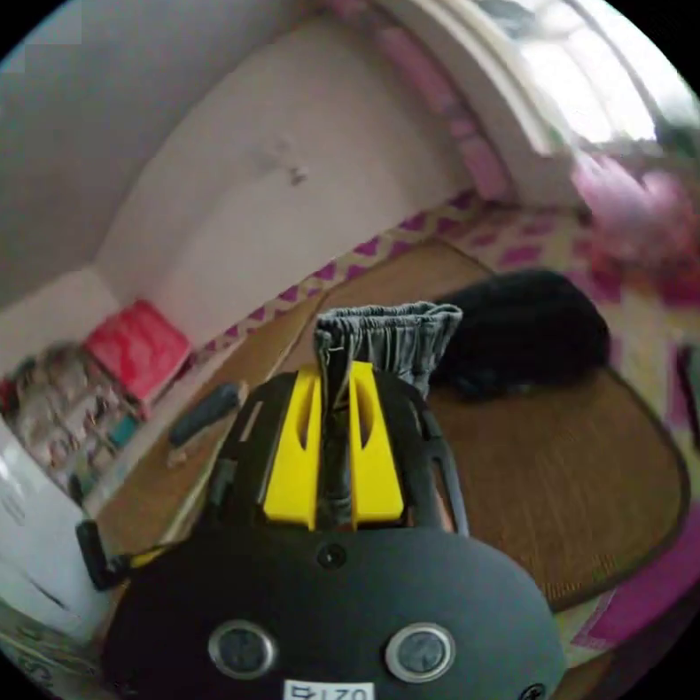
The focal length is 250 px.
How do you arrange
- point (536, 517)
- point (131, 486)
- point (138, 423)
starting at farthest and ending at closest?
point (138, 423) > point (131, 486) > point (536, 517)

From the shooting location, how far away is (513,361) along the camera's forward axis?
377mm

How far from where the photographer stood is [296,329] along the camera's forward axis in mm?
1478

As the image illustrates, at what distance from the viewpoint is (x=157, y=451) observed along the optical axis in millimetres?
1014

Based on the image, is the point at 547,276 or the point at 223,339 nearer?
the point at 547,276

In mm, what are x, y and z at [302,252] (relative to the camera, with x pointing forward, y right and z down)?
(1985, -386, -811)

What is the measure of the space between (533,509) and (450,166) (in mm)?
2150

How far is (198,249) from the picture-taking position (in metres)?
2.04

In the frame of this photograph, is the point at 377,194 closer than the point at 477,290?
No

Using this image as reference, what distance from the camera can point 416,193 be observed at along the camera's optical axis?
1.69 meters

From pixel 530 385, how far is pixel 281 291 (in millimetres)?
2105

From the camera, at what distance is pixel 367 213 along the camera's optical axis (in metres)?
1.79

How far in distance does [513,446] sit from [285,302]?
7.010 feet

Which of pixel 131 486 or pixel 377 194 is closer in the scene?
pixel 131 486

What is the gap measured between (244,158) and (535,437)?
2.42 meters

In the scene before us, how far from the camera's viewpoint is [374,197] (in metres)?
1.73

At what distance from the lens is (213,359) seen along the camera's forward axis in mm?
2423

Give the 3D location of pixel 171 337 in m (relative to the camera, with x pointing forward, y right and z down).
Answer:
(2.454, -2.035, -0.169)

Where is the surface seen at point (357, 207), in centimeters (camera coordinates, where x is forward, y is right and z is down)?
(178.0, 6.5, -109.3)

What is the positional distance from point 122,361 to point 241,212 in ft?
6.29

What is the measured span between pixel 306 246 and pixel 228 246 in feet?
2.42

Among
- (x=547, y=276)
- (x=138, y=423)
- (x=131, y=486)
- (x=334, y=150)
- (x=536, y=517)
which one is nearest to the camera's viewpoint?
(x=536, y=517)

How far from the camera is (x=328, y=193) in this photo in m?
1.74
